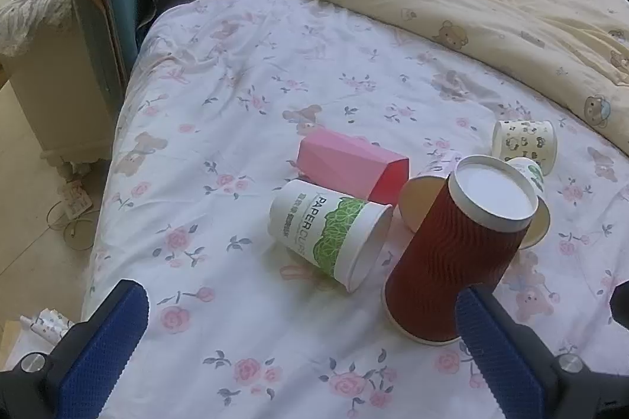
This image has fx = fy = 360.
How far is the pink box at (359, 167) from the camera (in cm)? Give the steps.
Real size ≈ 10.5 cm
Opposite edges: (299, 148), (405, 183)
Size in pixels = √((405 − 299)² + (183 − 148)²) = 112 px
Distance = focal length × real size / size in pixels = 360 × 10.5 / 112 = 33.8 cm
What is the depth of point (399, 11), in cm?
62.0
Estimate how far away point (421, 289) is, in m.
0.231
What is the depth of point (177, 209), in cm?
31.5
